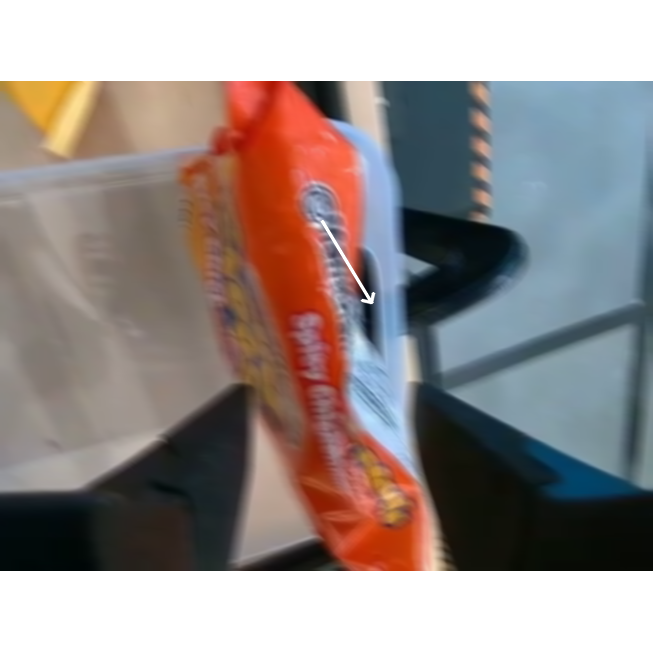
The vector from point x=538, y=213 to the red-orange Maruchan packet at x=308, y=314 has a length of 57.5 inches.
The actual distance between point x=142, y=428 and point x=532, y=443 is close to 7.4 inches.
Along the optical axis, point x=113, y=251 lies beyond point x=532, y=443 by 4.2 inches.
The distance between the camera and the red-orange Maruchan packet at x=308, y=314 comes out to 3.7 inches.
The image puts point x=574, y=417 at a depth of 69.1 inches.
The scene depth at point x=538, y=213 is 53.7 inches.
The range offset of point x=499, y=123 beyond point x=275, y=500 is 38.1 inches.
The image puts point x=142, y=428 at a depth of 8.3 inches.
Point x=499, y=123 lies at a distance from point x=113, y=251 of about 50.5 inches.
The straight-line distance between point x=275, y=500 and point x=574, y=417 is 71.7 inches.
